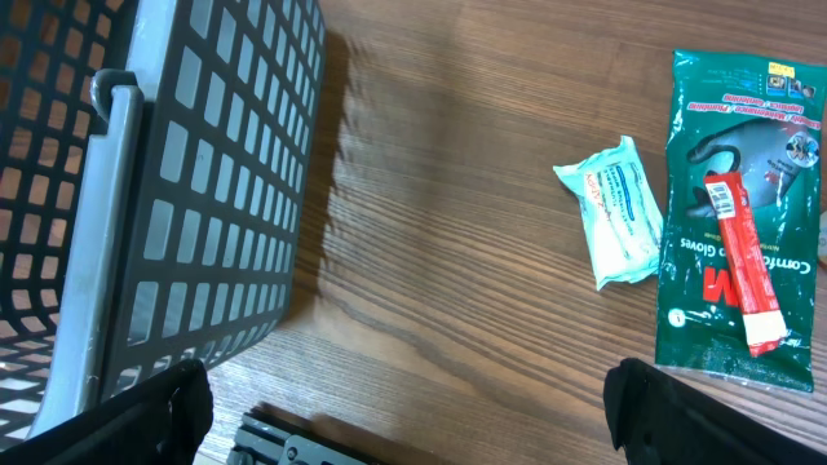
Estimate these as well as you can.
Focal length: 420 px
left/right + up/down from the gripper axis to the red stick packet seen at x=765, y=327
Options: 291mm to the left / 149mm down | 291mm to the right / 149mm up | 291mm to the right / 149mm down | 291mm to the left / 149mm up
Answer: 291mm to the right / 149mm down
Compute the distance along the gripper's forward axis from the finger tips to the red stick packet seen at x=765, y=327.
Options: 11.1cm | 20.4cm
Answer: 20.4cm
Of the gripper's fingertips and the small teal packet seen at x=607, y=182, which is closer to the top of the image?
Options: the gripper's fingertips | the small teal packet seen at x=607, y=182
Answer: the small teal packet seen at x=607, y=182
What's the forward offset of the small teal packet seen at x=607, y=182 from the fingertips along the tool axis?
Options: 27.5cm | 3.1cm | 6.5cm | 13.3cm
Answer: 27.5cm
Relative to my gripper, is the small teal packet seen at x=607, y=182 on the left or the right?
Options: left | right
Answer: right
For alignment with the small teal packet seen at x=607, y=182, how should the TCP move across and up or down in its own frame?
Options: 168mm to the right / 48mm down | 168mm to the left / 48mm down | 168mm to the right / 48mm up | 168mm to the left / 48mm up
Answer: 168mm to the right / 48mm down
